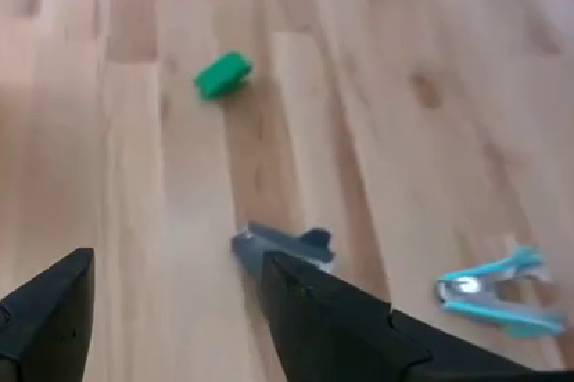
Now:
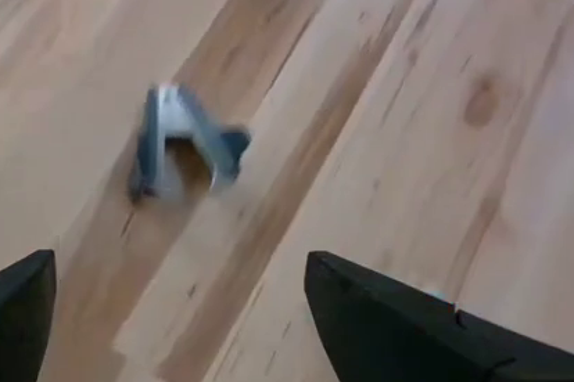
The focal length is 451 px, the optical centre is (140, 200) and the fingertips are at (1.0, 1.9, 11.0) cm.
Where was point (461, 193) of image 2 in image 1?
[467, 157]
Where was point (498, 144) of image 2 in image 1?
[460, 109]
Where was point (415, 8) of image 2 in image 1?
[338, 63]
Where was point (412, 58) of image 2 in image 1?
[363, 97]
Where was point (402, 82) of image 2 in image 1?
[370, 114]
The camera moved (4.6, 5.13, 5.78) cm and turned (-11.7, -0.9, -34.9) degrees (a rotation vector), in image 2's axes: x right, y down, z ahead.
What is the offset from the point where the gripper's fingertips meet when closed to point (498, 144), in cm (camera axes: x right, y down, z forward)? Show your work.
In image 1: (460, 109)
Lens distortion: small
Corrected for the turn = (460, 109) rotated by (11.7, 0.9, 34.9) degrees = (498, 226)
Parallax in y = 226 - 144 = 82 px
Pixels from centre = 226 - 200 = 26 px
Depth = (focal length · move down - pixels from centre · move ahead) / parallax = (451 · 5.13 - 26 · 5.78) / 82 = (2313.63 - 150.28) / 82 = 2163.35 / 82 = 26.4 cm
Right of the camera ≈ 21.3 cm
Down from the camera ≈ -3.3 cm
From the fingertips = (right, down, depth) - fingertips = (21.3, -3.3, 26.4) - (1.0, 1.9, 11.0) = (20.3, -5.2, 15.4) cm
If I closed now, would that point be between the fingertips? no
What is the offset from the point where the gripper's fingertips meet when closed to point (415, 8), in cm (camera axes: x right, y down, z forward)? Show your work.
In image 1: (338, 63)
Lens distortion: small
Corrected for the turn = (338, 63) rotated by (11.7, 0.9, 34.9) degrees = (431, 114)
Parallax in y = 114 - 8 = 106 px
Pixels from centre = 114 - 200 = -86 px
Depth = (focal length · move down - pixels from centre · move ahead) / parallax = (451 · 5.13 - (-86) · 5.78) / 106 = (2313.63 - (-497.08)) / 106 = 2810.71 / 106 = 26.5 cm
Right of the camera ≈ 16.4 cm
Down from the camera ≈ -11.4 cm
From the fingertips = (right, down, depth) - fingertips = (16.4, -11.4, 26.5) - (1.0, 1.9, 11.0) = (15.4, -13.3, 15.5) cm
If I closed now, would that point be between the fingertips? no
